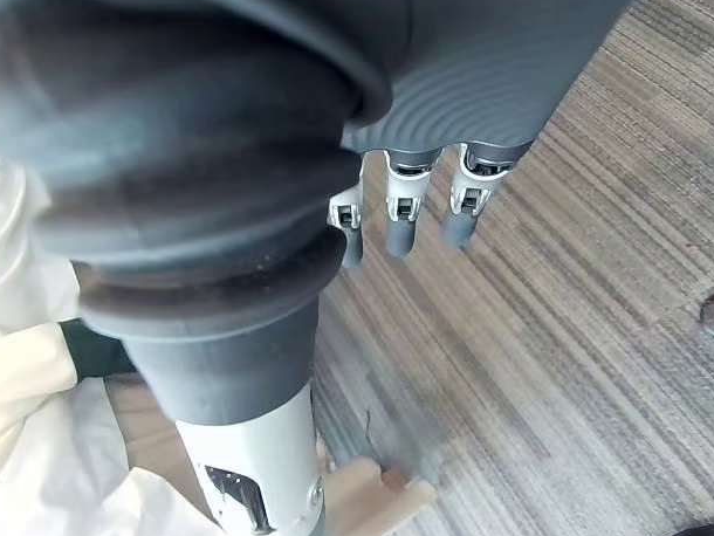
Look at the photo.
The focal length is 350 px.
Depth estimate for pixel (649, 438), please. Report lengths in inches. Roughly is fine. Its depth is about 18 in.
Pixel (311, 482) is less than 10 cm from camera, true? Yes.
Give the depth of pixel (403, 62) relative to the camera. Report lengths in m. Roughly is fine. 0.06 m from the camera.
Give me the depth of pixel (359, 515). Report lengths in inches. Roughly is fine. Estimated at 21 in.
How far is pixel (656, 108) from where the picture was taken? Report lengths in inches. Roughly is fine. Looks like 19 in.
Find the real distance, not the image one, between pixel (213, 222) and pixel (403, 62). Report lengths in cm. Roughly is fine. Just about 4 cm.
